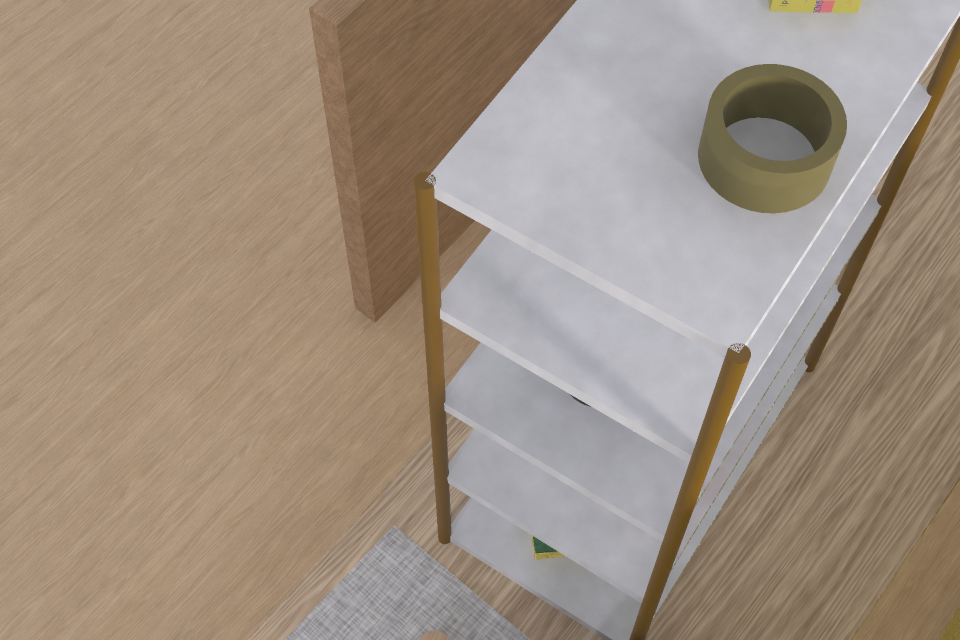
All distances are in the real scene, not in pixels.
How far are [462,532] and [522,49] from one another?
4.196ft

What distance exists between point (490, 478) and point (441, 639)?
0.638ft

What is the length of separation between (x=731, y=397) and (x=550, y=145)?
22.6 centimetres

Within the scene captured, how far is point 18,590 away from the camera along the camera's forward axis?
2.49 m

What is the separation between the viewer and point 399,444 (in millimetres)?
2640

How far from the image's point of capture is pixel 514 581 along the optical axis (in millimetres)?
1567

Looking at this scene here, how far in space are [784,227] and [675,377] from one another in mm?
188

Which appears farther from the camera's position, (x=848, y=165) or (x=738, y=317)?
(x=848, y=165)

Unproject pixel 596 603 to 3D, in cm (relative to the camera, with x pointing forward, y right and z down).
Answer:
(154.0, 13.4, 32.6)

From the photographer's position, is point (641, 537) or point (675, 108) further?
point (641, 537)

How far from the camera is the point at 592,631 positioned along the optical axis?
5.048 ft

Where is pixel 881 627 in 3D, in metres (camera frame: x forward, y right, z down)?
(2.458, 0.737, 0.565)

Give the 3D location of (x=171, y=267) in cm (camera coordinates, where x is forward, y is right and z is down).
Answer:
(284.4, -65.6, -11.2)

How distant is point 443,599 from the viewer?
1.56 metres

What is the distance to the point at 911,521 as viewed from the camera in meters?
1.61

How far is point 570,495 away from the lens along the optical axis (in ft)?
4.65

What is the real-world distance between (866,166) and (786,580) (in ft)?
1.90

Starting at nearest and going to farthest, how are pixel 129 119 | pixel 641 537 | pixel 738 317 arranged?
pixel 738 317, pixel 641 537, pixel 129 119

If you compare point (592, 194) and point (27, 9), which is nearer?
point (592, 194)

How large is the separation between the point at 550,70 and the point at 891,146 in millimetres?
369

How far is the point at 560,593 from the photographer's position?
5.071 ft

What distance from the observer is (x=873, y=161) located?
1.20m

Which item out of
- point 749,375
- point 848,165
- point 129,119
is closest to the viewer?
point 848,165
